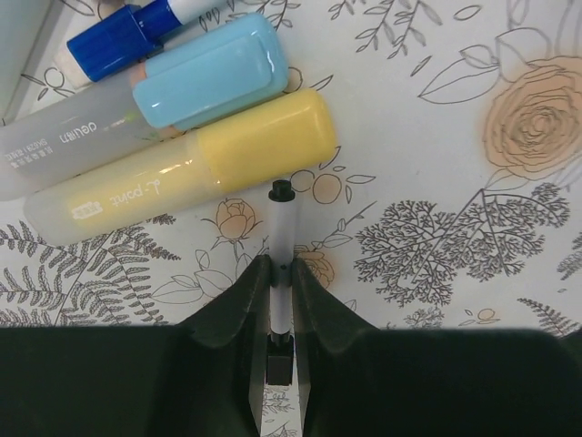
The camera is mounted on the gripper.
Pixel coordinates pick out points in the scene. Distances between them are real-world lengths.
The spot at [565, 195] lies at a distance from the spot at [222, 311] of about 0.137 m.
Between the spot at [522, 153] and the spot at [530, 325], the one that comes first in depth is the spot at [522, 153].
The nearer to the camera, of the spot at [222, 311] and the spot at [565, 195], is the spot at [222, 311].
